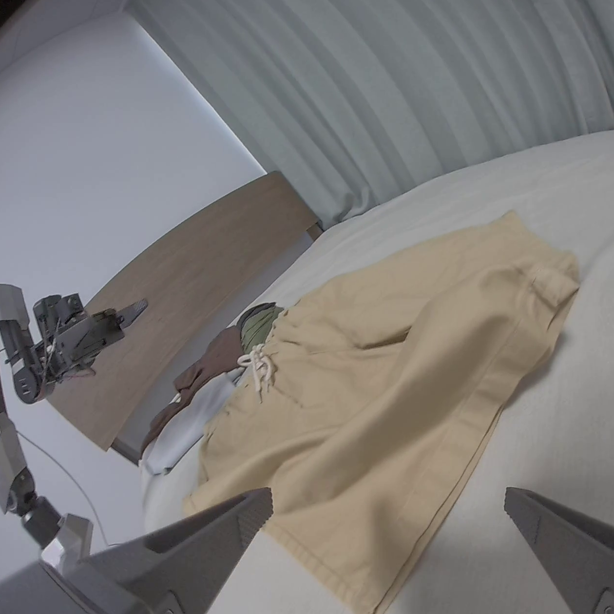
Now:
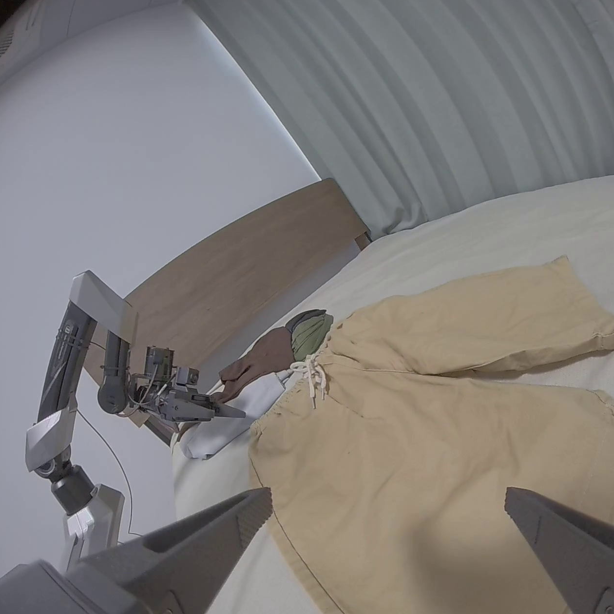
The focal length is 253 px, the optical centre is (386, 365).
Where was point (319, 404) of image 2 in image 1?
[265, 397]
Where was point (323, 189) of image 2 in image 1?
[269, 182]
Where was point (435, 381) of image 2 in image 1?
[378, 353]
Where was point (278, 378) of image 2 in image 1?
[230, 378]
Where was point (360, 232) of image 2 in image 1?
[311, 223]
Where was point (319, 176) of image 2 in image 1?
[265, 170]
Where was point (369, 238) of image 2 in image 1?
[321, 228]
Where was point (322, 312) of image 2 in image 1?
[272, 305]
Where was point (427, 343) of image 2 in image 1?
[365, 311]
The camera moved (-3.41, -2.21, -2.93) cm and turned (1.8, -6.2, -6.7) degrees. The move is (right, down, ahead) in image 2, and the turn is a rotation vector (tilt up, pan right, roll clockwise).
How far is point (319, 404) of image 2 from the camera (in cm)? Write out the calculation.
In image 1: (265, 397)
Lens distortion: too large to triangulate
Estimated depth ≈ 37.4 cm
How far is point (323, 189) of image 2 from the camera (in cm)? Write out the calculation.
In image 1: (269, 182)
Lens distortion: too large to triangulate
Estimated depth ≈ 121.2 cm
